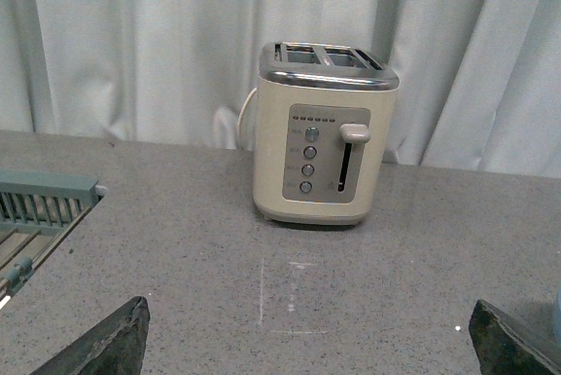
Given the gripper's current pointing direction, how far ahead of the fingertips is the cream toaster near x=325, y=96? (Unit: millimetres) 339 mm
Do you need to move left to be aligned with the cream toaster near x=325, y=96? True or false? false
